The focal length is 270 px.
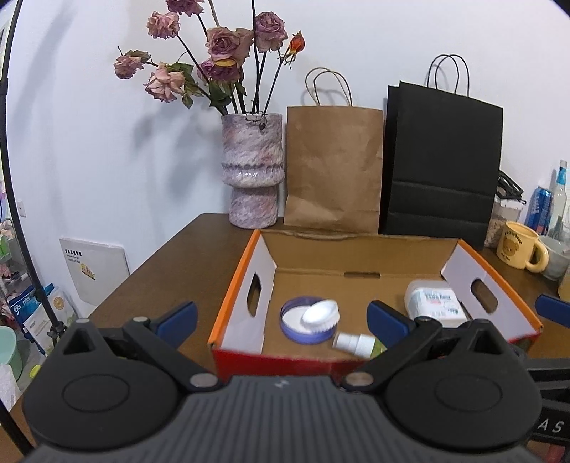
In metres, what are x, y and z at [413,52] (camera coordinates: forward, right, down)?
(0.457, 0.306, -0.437)

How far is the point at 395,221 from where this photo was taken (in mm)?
518

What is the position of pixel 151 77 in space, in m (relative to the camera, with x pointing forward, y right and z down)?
(0.371, -0.237, -0.288)

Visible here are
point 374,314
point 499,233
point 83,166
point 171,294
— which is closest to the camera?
point 374,314

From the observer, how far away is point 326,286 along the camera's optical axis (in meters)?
0.388

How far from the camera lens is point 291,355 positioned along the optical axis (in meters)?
0.268

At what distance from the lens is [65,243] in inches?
34.25

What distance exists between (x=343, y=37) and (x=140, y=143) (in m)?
0.615

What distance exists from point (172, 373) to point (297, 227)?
0.536 m

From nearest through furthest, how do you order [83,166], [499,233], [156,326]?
[156,326] → [499,233] → [83,166]

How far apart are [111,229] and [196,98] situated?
0.547m

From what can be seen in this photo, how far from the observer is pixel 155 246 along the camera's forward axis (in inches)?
31.25

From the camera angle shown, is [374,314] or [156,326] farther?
[374,314]

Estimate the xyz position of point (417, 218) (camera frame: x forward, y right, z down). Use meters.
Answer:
(0.506, 0.281, -0.041)

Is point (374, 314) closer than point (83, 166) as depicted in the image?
Yes

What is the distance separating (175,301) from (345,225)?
15.03 inches

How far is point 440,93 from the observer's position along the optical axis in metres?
0.407

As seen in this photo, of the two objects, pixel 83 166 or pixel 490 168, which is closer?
pixel 490 168

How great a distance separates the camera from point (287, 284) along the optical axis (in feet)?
1.276

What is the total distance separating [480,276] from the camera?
30.3 cm

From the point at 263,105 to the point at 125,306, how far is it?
20.09 inches

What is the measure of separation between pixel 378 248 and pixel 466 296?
162 mm

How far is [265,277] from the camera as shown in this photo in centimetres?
35.8
